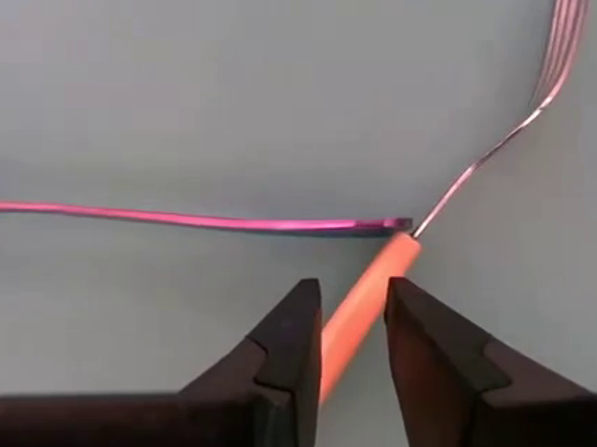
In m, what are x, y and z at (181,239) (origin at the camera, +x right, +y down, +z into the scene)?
(-0.036, 0.005, 0.144)

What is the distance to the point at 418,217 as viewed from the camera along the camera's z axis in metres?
0.14

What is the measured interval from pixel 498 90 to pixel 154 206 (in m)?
0.11

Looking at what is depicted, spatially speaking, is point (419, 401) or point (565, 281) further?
point (565, 281)

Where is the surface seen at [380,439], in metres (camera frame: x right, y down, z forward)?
(0.025, 0.066, 0.138)

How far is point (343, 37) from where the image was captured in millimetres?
140

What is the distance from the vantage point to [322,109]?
5.54 inches

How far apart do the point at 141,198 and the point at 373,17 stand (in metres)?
0.09

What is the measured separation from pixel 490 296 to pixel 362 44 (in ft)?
0.28

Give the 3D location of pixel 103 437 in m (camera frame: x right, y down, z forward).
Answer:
(-0.015, 0.017, 0.036)

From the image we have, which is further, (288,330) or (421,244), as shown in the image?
(421,244)

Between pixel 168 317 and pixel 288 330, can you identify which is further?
pixel 168 317

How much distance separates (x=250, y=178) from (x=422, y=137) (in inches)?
2.12

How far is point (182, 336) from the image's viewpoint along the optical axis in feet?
0.47

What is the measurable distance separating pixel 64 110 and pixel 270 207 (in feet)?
0.24

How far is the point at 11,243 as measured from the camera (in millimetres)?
150

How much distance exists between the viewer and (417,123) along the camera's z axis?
138 millimetres

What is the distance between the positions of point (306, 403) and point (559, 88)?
0.12 m

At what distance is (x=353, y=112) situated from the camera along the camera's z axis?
0.458ft

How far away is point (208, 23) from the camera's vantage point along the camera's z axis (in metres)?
0.14

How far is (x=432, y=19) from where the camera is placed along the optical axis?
0.451 ft
